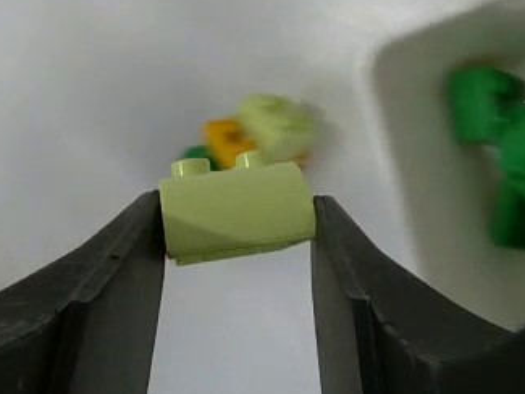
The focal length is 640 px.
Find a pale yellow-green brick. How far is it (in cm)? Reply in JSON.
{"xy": [236, 210], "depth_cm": 13.0}
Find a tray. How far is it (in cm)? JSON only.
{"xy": [386, 91], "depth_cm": 26.3}
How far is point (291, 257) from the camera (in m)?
0.37
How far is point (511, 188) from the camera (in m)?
0.27
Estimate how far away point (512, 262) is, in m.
0.29
